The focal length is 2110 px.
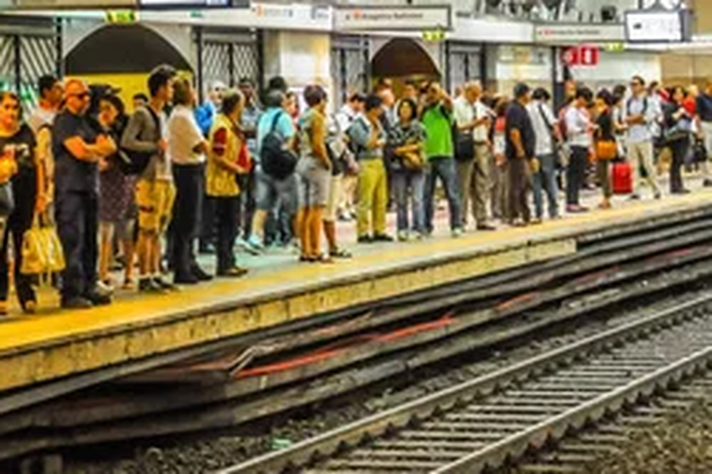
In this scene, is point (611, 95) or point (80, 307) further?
point (611, 95)

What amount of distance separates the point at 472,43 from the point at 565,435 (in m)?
19.2

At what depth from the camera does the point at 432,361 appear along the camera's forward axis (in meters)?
16.7

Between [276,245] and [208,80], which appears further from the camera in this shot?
[208,80]

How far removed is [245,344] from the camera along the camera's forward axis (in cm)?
1434

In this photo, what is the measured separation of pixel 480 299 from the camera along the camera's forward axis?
62.1 ft

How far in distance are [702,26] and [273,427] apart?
33.3 m

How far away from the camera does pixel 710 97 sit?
103 feet

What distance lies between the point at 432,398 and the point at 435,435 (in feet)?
3.50

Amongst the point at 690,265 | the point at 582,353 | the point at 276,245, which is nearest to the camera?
the point at 582,353

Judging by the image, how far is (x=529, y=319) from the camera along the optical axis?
63.1 ft

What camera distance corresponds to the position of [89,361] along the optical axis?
12.7 metres

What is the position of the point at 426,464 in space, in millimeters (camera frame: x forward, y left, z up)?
(12161, -407, -1299)

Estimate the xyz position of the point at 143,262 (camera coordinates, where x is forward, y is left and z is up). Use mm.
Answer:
(15589, 1566, -187)

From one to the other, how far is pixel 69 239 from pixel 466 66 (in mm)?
19100

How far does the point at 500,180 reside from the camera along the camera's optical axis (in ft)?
76.0

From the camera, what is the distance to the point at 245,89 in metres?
21.3

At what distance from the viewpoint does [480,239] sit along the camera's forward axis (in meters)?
20.2

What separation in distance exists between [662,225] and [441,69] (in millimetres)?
7320

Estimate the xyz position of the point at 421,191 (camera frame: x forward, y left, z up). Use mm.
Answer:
(20868, -645, 449)

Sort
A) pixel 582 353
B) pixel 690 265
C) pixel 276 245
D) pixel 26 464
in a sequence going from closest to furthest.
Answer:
pixel 26 464, pixel 582 353, pixel 276 245, pixel 690 265

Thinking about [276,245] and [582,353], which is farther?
[276,245]

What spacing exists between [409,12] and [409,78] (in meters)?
4.92
